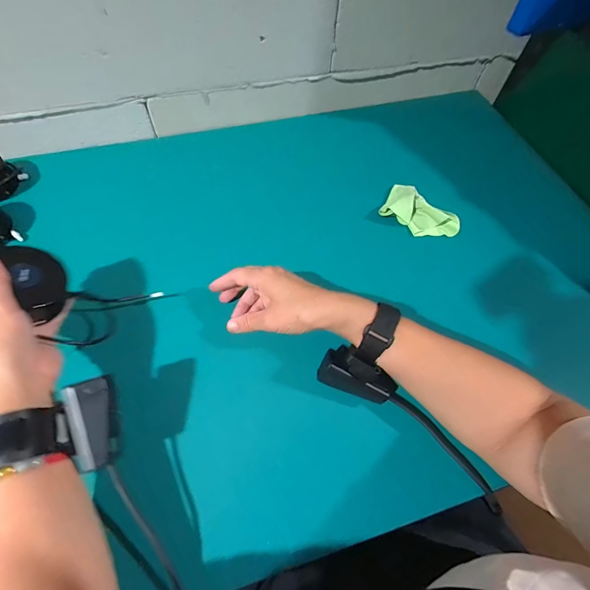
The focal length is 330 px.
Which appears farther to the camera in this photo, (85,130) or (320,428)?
(85,130)

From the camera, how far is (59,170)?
0.514 metres

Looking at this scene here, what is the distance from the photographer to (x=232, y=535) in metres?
0.298

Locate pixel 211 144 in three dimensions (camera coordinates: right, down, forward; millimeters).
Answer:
(-145, -259, 574)

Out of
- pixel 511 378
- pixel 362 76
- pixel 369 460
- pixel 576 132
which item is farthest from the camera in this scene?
pixel 362 76

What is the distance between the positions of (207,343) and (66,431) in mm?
151

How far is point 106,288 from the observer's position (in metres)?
0.407

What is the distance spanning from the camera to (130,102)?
0.504 m

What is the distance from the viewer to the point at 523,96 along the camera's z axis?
61.3 cm

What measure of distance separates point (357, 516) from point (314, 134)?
1.838ft

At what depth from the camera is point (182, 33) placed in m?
0.454

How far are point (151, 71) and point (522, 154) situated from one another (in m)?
0.611

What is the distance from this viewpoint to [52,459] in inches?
9.86

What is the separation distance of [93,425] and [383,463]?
10.35 inches

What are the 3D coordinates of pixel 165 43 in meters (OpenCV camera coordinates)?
(-0.177, -0.344, 0.456)

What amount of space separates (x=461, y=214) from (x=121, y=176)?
520mm

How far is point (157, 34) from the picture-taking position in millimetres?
445

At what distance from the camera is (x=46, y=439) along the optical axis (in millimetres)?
252

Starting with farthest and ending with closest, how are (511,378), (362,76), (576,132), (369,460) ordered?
(362,76), (576,132), (369,460), (511,378)

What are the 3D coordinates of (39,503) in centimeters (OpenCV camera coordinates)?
(-17.5, 14.3, 22.8)

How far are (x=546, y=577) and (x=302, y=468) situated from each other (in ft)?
0.642

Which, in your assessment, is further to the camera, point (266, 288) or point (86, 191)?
point (86, 191)
